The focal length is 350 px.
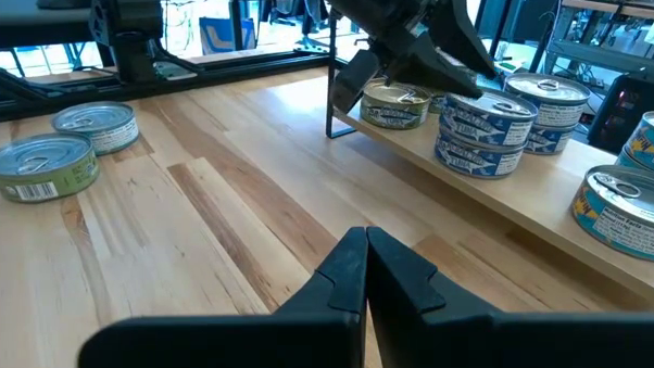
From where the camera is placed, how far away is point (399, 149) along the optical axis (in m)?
0.386

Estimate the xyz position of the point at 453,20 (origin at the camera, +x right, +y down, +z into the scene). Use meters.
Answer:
(0.102, -0.133, 0.281)

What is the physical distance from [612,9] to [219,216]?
3050 millimetres

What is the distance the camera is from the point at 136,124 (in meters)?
0.451

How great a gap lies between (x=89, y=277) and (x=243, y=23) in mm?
2816

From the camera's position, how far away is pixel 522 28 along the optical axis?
338.0cm

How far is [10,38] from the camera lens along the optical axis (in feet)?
2.442

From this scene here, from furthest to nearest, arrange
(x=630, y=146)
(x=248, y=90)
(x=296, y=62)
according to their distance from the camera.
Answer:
1. (x=296, y=62)
2. (x=248, y=90)
3. (x=630, y=146)

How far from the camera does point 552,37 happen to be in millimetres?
2797

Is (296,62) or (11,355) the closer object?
(11,355)

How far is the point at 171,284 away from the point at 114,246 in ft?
0.233

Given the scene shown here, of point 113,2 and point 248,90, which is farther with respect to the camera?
point 248,90

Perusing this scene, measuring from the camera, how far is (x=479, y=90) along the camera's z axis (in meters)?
0.285

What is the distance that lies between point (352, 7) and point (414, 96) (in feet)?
0.570

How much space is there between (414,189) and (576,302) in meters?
0.179

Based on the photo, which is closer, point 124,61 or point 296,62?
point 124,61

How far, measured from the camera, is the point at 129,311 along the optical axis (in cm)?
25.2

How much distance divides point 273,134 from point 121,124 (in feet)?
0.597

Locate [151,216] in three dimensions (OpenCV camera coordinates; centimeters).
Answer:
(-16.4, 3.0, 33.6)

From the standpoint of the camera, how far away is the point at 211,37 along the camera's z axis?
2.765 m

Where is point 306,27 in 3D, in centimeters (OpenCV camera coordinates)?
(-18.7, -148.5, 334.5)

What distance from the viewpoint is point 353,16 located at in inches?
11.11

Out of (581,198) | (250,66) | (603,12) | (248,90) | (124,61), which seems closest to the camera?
(581,198)
